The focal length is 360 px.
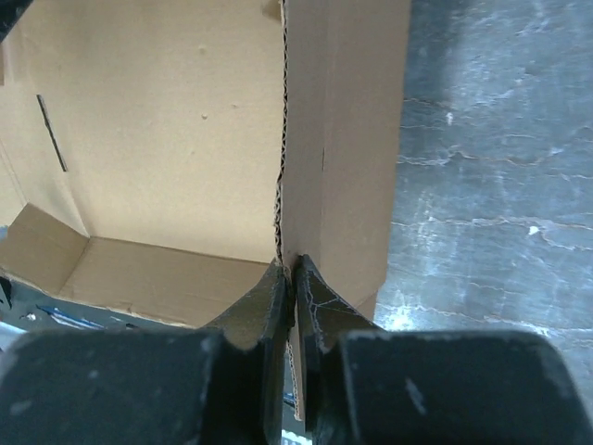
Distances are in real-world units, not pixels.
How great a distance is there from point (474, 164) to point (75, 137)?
27.3cm

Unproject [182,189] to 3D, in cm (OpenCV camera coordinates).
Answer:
(-8.2, -2.5, 26.0)

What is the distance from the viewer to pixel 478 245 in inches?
8.36

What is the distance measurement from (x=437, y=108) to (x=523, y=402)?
0.591 feet

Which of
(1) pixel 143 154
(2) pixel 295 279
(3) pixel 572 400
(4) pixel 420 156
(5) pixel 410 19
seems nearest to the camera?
(3) pixel 572 400

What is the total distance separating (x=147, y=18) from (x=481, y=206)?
220 millimetres

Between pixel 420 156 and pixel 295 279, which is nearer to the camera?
pixel 295 279

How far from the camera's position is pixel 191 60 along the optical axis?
8.36 inches

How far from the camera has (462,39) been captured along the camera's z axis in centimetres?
16.8

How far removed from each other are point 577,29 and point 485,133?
0.175ft

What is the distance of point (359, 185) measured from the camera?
0.169m

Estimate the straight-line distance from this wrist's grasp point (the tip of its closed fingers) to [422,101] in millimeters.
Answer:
111

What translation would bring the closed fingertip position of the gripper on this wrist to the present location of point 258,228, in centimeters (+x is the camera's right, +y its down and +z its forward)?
(-2.5, -1.3, 10.5)

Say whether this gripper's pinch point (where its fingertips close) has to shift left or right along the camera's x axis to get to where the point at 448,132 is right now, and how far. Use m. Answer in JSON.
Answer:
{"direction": "right", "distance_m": 0.082}

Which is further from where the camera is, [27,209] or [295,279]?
[27,209]

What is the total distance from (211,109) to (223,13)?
54mm

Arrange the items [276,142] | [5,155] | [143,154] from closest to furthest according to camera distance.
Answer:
[276,142]
[143,154]
[5,155]

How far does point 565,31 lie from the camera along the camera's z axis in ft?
0.510

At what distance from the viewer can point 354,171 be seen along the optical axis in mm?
162

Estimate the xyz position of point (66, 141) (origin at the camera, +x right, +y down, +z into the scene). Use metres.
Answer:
(-0.175, -0.063, 0.273)

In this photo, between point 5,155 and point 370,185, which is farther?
point 5,155

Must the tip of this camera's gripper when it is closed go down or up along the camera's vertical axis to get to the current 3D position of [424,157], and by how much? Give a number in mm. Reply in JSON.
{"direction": "up", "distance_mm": 53}

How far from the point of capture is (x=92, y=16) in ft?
0.718

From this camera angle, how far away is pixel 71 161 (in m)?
0.281

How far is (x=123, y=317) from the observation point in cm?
35.7

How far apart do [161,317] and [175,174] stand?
10.3 cm

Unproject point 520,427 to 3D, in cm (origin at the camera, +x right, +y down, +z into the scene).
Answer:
(1.8, 1.7, 2.9)
